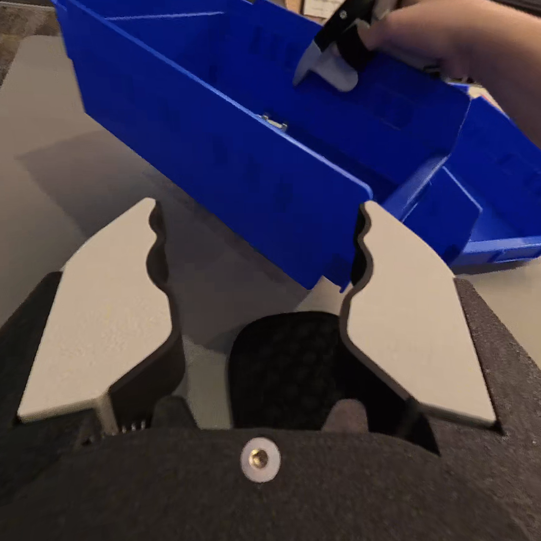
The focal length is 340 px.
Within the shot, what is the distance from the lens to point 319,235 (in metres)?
0.20

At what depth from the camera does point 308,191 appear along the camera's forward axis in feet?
0.60

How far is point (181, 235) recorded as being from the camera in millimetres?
356

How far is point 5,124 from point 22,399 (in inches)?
18.56

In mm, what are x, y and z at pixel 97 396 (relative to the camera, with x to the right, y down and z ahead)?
(-31, 21, 64)

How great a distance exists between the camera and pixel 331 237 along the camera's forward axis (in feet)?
0.64

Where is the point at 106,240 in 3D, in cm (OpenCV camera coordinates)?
(-4.8, -1.0, 9.8)

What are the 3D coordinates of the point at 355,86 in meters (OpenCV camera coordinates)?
(0.086, -0.187, 0.320)

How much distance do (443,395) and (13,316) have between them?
0.294 ft

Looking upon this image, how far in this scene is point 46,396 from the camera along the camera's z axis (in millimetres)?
64

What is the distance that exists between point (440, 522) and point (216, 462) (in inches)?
1.19

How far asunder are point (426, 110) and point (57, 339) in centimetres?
33.6

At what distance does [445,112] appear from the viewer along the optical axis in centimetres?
29.1

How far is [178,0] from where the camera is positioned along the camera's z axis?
0.29m

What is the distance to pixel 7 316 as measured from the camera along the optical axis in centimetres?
27.3

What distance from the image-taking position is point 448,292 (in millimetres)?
87
